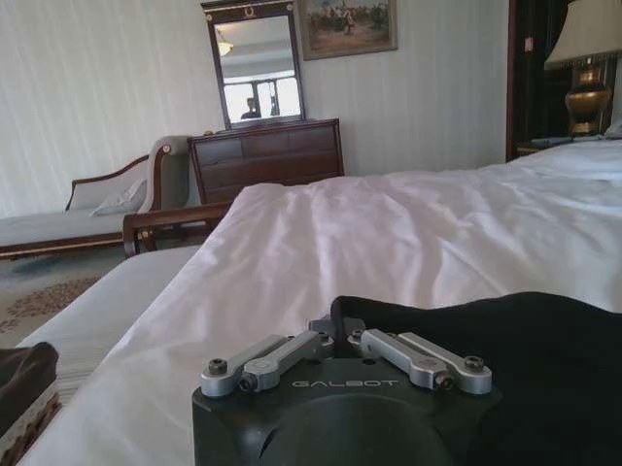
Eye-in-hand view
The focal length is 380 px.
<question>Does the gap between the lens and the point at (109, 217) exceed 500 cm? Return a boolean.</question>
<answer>False</answer>
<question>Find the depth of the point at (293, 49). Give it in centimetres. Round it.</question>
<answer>Roughly 318 cm.</answer>
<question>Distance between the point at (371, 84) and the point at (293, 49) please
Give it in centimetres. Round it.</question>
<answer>Roughly 73 cm.</answer>
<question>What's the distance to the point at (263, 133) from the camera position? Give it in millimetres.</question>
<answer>Roughly 2923 mm.</answer>
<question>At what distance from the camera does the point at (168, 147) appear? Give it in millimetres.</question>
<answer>Roughly 2665 mm.</answer>
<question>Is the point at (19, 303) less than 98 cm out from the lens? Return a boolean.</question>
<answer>False</answer>
